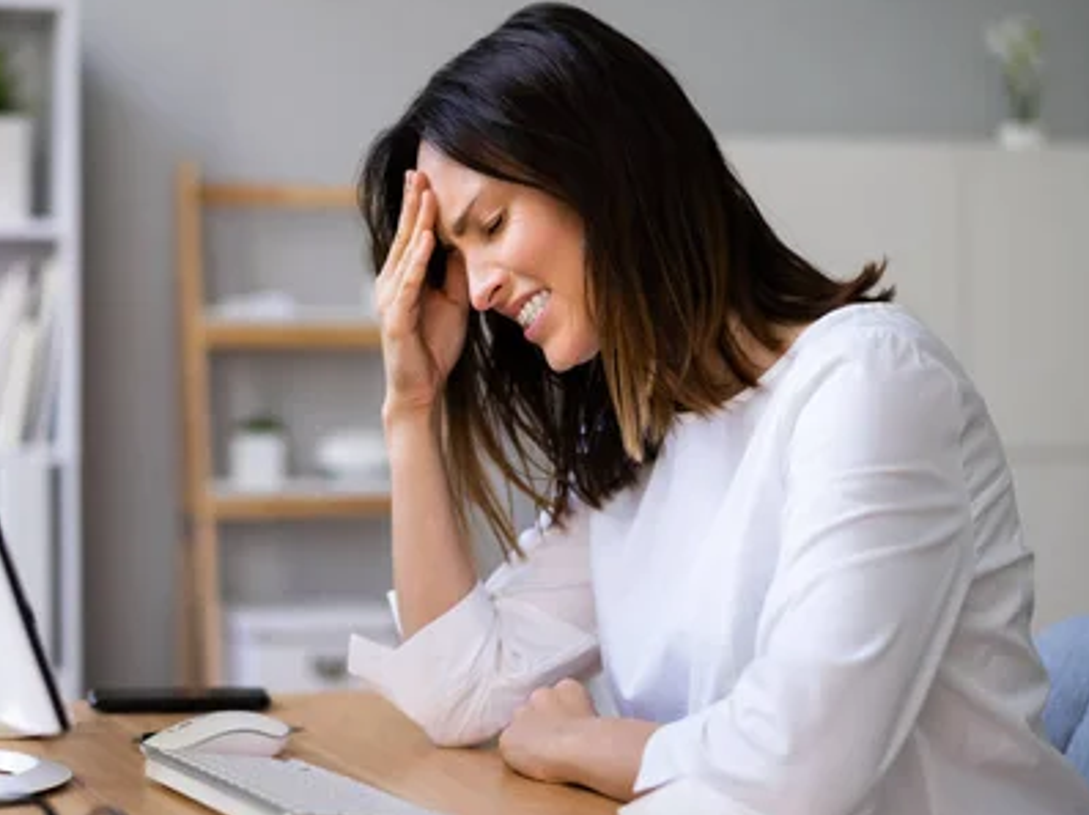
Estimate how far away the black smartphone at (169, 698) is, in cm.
195.8
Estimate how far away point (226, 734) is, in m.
1.72
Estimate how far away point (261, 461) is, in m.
3.87
